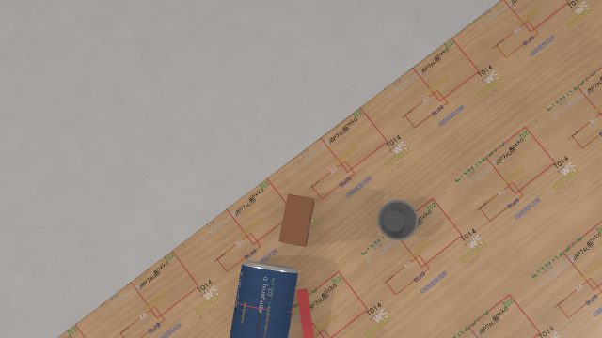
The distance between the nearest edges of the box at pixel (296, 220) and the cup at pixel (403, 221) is 0.085 m.
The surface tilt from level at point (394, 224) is 1 deg.
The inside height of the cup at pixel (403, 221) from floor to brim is 0.034 m.
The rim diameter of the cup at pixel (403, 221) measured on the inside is 0.047 m.
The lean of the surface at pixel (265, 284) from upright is 90 deg.
